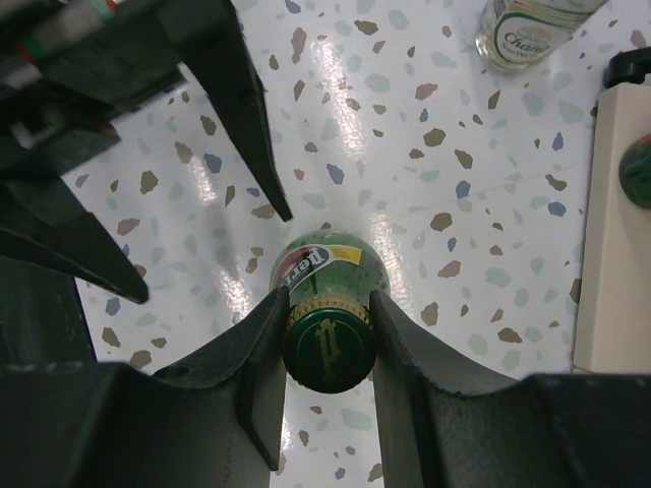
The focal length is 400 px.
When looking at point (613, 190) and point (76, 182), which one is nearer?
point (613, 190)

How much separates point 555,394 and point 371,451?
1.100 feet

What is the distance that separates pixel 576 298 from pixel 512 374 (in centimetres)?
8.4

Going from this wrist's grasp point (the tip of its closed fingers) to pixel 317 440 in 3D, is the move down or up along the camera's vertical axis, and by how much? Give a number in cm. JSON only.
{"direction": "down", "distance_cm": 14.0}

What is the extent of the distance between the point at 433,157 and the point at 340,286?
223 mm

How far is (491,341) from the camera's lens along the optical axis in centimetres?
33.2

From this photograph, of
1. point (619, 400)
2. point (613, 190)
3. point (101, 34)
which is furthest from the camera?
point (613, 190)

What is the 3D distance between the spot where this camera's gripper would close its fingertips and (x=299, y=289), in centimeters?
1.3

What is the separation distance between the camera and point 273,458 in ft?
0.348

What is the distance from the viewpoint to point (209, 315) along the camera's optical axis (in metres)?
0.331

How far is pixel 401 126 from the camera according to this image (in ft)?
1.104

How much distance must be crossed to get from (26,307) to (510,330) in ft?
1.312

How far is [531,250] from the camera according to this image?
0.334 metres

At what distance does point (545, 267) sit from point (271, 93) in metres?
0.274

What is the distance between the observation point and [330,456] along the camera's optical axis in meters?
0.329

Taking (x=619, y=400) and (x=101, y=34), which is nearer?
(x=619, y=400)

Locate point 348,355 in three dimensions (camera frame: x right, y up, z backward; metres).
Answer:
(0.004, -0.030, -0.114)

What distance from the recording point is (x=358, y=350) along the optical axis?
0.115 m

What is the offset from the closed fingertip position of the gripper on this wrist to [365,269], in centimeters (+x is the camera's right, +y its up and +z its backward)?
(1.5, 0.9, -2.6)

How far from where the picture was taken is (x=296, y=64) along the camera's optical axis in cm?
33.7

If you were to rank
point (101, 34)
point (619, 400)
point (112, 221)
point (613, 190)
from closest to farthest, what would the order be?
point (619, 400), point (101, 34), point (613, 190), point (112, 221)

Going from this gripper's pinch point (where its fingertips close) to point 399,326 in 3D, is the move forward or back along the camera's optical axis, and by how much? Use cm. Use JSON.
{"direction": "back", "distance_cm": 4.6}

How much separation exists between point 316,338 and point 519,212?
27.9 centimetres

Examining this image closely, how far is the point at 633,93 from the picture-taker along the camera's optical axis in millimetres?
310

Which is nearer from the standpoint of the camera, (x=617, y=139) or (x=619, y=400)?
(x=619, y=400)

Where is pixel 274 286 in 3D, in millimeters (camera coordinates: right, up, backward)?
(-26, -16, -178)

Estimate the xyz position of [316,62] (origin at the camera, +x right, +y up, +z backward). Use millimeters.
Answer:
(-14, 159, -337)
